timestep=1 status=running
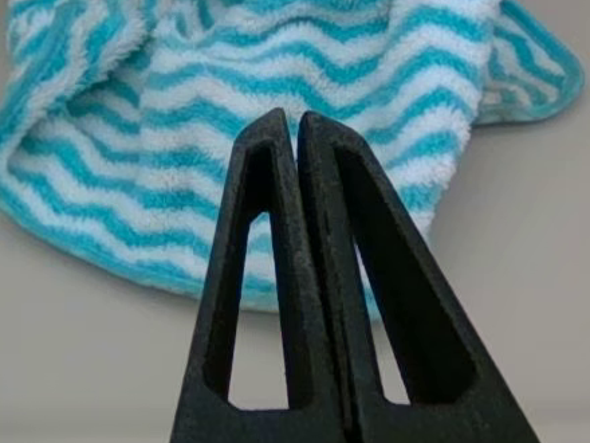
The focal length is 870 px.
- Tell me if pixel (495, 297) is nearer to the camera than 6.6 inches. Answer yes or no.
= No
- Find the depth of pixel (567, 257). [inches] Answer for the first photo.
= 12
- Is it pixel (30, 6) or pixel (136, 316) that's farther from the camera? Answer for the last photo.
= pixel (30, 6)
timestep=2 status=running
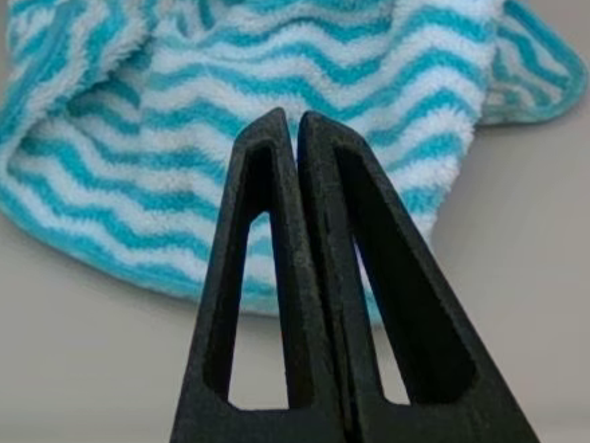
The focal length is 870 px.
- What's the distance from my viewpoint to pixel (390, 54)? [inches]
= 12
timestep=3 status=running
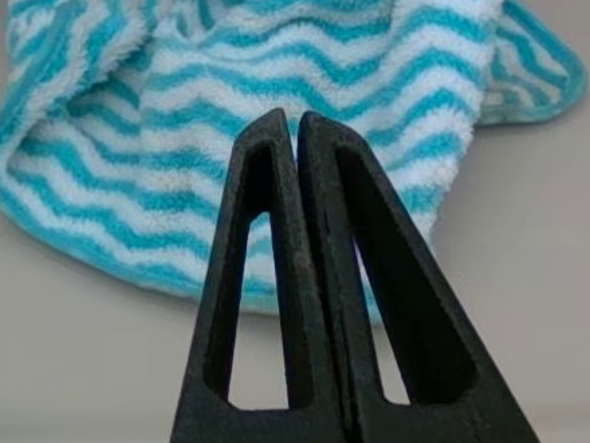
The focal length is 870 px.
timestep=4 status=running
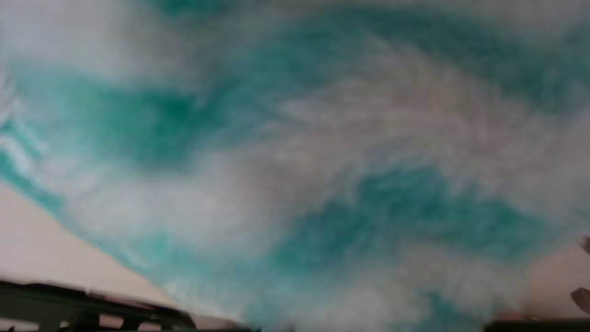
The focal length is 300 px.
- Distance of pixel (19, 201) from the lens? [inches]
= 6
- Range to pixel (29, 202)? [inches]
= 6
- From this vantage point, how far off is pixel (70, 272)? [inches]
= 7
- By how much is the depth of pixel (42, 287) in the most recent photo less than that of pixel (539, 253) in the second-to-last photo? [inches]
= 5
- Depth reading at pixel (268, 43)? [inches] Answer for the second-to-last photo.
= 13
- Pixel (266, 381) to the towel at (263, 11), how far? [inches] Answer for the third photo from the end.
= 6
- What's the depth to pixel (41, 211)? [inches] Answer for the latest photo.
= 6
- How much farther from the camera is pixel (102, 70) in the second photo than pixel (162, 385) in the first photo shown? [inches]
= 2
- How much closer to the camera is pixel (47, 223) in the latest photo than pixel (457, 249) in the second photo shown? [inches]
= 6
